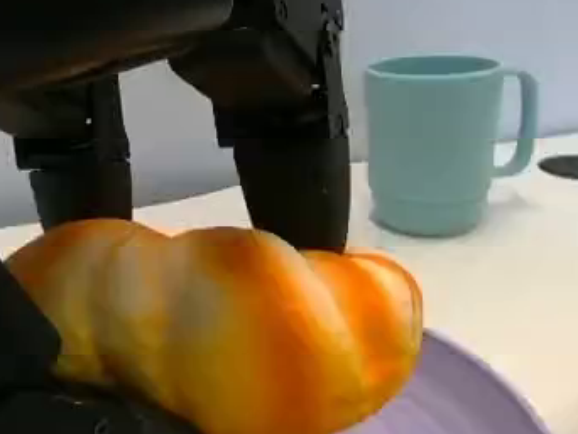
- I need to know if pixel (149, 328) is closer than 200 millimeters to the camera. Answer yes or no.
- yes
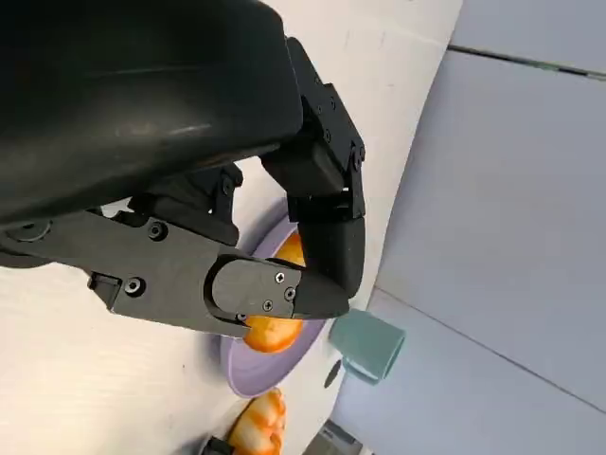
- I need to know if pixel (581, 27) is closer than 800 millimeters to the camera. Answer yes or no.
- yes
